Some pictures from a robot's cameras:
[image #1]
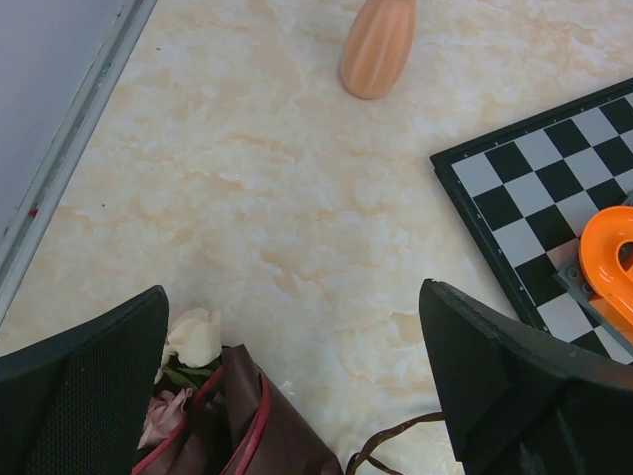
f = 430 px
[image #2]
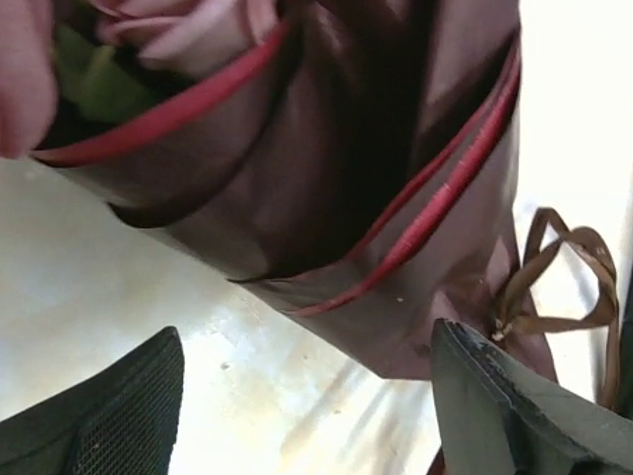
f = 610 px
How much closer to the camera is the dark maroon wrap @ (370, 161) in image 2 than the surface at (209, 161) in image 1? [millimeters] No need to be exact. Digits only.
280
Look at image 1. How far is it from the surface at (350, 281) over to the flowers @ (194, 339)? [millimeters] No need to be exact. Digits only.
140
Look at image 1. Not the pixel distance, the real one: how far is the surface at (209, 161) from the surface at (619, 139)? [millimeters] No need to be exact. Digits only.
400
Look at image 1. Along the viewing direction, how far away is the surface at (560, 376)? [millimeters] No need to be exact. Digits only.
74
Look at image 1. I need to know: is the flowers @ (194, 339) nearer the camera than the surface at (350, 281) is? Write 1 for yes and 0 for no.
1
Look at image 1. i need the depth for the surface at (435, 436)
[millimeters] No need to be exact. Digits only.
345
